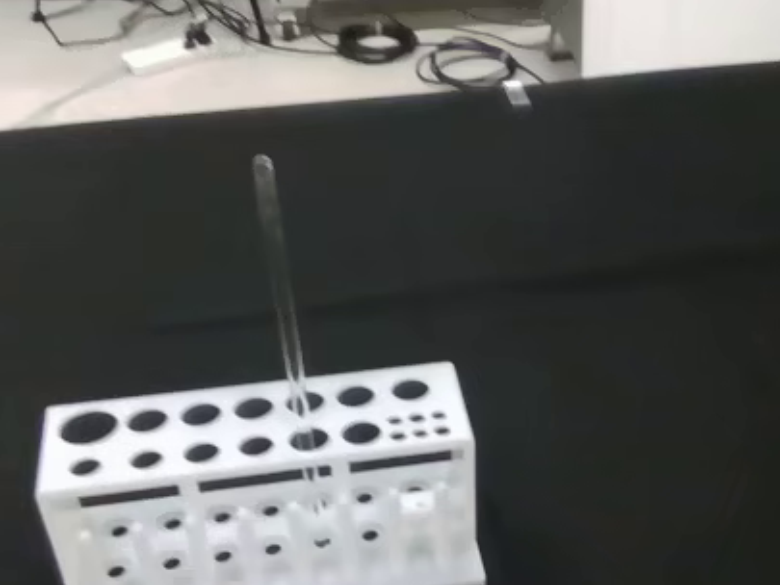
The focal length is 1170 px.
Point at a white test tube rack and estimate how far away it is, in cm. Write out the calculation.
Pixel: (259, 495)
Edge pixels: (47, 529), (474, 470)
Span in pixels = √((474 − 47)² + (529 − 470)²) = 431 px
Actual span ≈ 22.9 cm
Depth = focal length × actual span ÷ span in pixels = 1170 × 22.9 ÷ 431 = 62.2 cm
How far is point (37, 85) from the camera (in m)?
2.67
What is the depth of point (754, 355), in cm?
85.2
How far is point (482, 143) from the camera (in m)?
1.08
